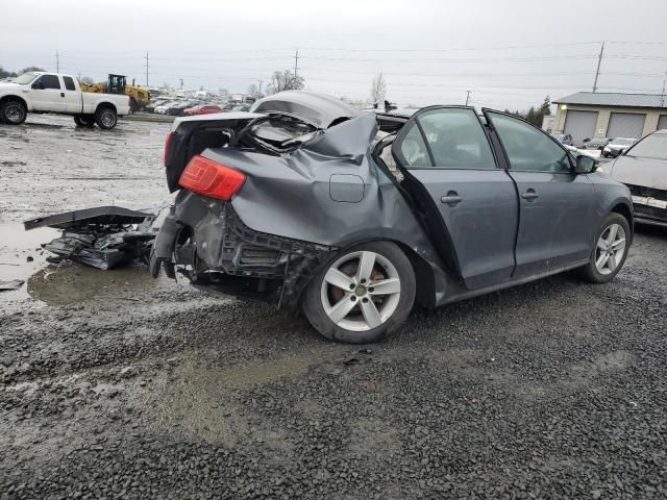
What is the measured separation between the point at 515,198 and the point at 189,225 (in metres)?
2.34

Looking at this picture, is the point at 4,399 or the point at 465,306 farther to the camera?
the point at 465,306

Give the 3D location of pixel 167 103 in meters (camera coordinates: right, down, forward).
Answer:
(-16.69, -14.71, 53.69)

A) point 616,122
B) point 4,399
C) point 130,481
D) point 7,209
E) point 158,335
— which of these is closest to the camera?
point 130,481

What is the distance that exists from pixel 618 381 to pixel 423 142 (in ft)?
6.36

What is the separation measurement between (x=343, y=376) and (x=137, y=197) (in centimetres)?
626

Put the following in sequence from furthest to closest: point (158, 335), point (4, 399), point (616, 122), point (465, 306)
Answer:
point (616, 122) → point (465, 306) → point (158, 335) → point (4, 399)

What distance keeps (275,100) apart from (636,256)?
494cm

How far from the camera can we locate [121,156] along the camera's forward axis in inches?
544

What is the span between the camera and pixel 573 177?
4.57 m

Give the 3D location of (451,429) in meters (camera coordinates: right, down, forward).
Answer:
(0.58, 0.88, 2.61)

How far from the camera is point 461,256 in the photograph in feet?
11.9

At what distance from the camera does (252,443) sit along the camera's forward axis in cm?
242

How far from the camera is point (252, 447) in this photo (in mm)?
2396

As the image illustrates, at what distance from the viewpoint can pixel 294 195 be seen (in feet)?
10.2

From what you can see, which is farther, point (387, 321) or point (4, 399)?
point (387, 321)

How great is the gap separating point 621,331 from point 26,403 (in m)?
3.90

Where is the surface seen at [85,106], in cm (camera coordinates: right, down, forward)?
(-1001, -579, 2161)

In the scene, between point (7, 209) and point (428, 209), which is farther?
point (7, 209)

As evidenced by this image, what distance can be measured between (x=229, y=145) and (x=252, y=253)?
83cm

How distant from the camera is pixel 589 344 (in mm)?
3729

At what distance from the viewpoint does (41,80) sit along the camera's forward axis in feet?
67.9

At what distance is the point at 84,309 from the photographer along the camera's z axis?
3.82m
